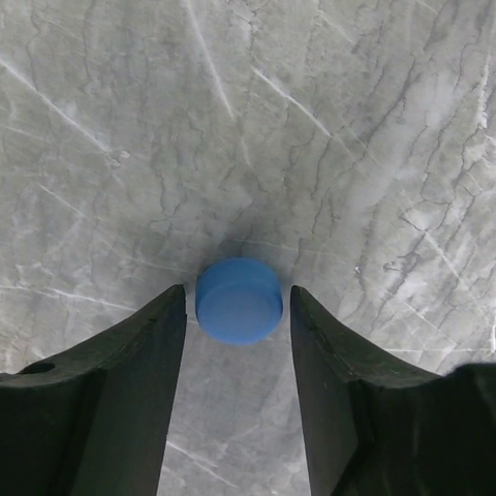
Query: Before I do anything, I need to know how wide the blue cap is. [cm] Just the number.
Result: 3.0
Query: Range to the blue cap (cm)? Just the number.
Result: 13.7
